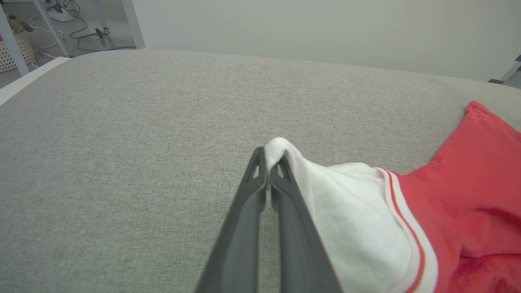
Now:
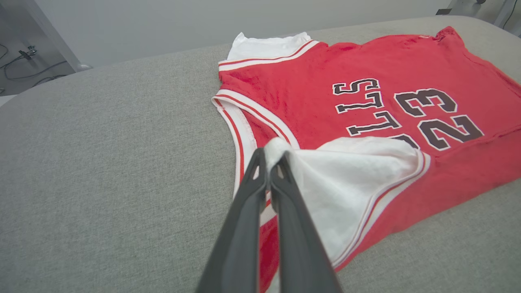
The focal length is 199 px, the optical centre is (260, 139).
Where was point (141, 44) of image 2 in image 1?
[201, 44]
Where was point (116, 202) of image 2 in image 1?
[145, 156]
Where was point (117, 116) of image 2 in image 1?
[168, 88]
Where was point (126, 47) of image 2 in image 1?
[188, 44]
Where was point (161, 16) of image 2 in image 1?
[226, 25]
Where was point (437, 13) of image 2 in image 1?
[489, 81]
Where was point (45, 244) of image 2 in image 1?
[69, 173]
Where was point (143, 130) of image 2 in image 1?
[187, 105]
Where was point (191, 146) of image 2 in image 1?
[228, 128]
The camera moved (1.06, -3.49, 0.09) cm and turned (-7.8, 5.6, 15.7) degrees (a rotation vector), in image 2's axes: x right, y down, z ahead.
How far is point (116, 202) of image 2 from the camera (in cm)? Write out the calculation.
Match in image 1: (145, 156)
Lens distortion: small
Without the rotation = (145, 156) rotated by (7.8, -5.6, -15.7) degrees = (125, 164)
Parallax in y = 164 - 202 = -38 px
Pixels from centre = 164 - 139 = 25 px
Depth = (focal length · move down - pixels from centre · move ahead) / parallax = (199 · (-3.49) - 25 · 0.09) / (-38) = (-694.51 - 2.25) / (-38) = -696.76 / (-38) = 18.3 cm
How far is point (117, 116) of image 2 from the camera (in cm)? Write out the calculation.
Match in image 1: (168, 88)
Lens distortion: small
Without the rotation = (168, 88) rotated by (7.8, -5.6, -15.7) degrees = (124, 87)
Parallax in y = 87 - 116 = -29 px
Pixels from centre = 87 - 139 = -52 px
Depth = (focal length · move down - pixels from centre · move ahead) / parallax = (199 · (-3.49) - (-52) · 0.09) / (-29) = (-694.51 - (-4.68)) / (-29) = -689.83 / (-29) = 23.8 cm
